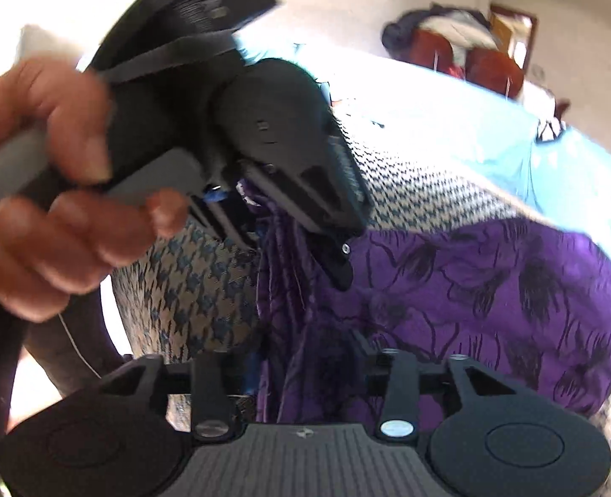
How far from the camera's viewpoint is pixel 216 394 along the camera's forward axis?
6.7cm

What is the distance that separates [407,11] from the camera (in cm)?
152.9

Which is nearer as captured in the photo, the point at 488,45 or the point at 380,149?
the point at 380,149

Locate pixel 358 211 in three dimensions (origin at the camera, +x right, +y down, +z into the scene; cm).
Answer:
(2.1, -1.5, 12.2)

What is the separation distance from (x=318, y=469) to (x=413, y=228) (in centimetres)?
27.9

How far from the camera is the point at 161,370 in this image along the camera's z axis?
0.077 meters

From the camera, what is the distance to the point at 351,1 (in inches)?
50.68

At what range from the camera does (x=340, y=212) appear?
0.123 meters

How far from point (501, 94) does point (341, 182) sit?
1.781m

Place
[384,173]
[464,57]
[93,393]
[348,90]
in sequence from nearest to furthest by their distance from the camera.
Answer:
[93,393], [384,173], [348,90], [464,57]

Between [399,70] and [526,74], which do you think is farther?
[526,74]

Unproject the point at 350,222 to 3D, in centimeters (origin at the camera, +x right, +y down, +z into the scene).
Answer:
(1.8, -1.0, 12.5)

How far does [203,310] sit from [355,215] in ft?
0.374

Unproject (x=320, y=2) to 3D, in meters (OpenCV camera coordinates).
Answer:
(0.074, -1.214, 1.194)

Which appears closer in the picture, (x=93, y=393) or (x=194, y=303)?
(x=93, y=393)

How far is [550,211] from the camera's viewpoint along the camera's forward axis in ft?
1.324

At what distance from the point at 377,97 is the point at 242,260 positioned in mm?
587

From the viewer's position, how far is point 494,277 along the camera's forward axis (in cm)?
20.8

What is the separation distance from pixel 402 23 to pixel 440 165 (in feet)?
5.052

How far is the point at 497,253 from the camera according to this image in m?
0.224

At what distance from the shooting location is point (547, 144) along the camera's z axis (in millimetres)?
398

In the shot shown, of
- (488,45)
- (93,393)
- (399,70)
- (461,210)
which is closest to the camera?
(93,393)

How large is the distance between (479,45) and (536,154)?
1375mm
